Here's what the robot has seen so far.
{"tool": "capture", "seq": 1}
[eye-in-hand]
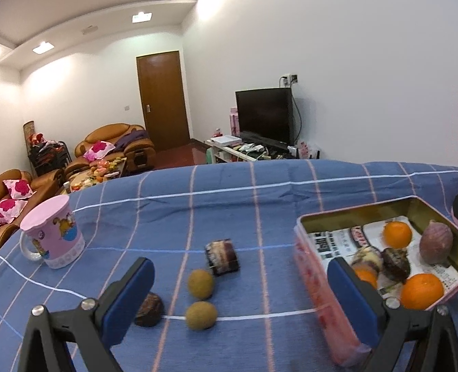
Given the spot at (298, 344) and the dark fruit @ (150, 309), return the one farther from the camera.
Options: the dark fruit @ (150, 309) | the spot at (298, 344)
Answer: the dark fruit @ (150, 309)
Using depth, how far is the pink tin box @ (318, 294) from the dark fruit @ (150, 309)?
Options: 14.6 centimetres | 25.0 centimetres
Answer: 14.6 centimetres
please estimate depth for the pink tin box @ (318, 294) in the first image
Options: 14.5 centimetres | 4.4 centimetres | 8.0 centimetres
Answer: 14.5 centimetres
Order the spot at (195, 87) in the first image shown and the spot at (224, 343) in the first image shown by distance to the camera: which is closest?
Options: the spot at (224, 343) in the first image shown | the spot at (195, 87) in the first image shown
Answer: the spot at (224, 343) in the first image shown
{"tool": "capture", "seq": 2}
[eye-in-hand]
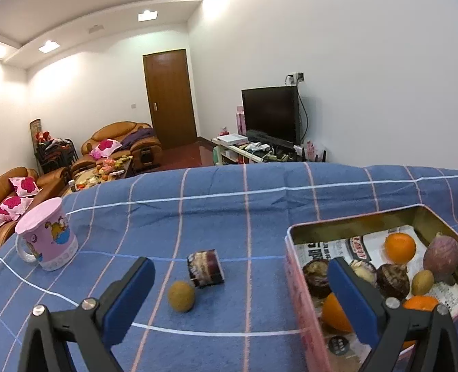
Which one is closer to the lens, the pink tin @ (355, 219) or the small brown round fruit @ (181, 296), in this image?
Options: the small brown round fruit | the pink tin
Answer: the small brown round fruit
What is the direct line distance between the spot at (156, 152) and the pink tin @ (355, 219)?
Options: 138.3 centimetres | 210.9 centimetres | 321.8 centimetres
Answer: 321.8 centimetres
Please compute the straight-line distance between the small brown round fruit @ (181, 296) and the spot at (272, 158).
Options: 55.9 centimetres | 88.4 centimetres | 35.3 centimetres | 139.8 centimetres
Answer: 139.8 centimetres
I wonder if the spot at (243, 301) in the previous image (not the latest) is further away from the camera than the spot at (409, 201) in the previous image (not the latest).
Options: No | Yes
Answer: No
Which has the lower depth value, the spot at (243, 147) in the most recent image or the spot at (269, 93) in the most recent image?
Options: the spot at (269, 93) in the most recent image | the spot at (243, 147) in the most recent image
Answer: the spot at (269, 93) in the most recent image
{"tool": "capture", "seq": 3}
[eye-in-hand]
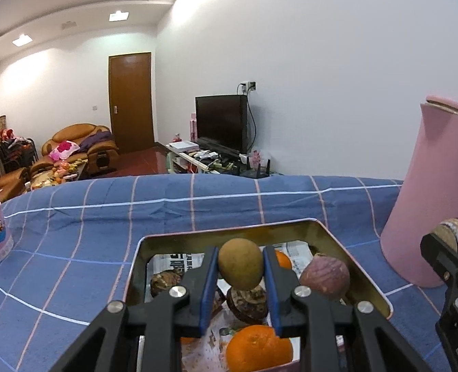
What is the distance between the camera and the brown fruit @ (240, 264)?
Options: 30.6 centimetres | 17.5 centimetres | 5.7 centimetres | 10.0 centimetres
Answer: 10.0 centimetres
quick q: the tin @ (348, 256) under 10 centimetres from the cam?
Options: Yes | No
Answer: No
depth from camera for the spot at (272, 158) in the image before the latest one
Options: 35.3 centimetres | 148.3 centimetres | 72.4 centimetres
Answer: 148.3 centimetres
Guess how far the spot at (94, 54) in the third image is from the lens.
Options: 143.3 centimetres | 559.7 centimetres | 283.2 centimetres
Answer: 283.2 centimetres
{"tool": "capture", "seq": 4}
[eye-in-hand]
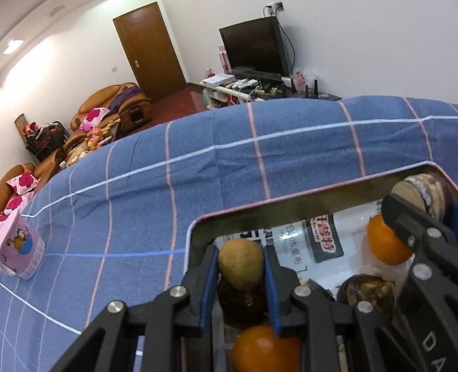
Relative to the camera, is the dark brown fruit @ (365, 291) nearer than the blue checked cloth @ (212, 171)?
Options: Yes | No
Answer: Yes
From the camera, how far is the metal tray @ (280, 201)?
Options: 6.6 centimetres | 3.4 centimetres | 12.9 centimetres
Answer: 12.9 centimetres
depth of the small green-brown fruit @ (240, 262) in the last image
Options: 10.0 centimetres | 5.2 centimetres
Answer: 10.0 centimetres
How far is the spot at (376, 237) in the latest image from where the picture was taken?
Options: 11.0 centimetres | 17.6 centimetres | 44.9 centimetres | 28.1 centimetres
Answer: 11.0 centimetres
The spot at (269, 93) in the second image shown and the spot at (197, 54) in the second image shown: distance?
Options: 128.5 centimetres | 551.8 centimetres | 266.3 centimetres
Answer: 266.3 centimetres
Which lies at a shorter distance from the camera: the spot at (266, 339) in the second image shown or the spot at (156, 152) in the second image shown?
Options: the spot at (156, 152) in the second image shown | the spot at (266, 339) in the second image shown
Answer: the spot at (266, 339) in the second image shown
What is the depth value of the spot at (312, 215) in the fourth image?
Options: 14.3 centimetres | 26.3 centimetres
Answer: 14.3 centimetres
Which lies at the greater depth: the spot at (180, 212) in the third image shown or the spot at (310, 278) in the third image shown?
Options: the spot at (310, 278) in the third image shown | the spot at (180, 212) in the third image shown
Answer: the spot at (180, 212) in the third image shown
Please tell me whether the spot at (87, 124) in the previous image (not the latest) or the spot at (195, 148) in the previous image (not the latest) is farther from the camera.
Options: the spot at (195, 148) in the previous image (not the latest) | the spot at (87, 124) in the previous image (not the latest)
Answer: the spot at (87, 124) in the previous image (not the latest)
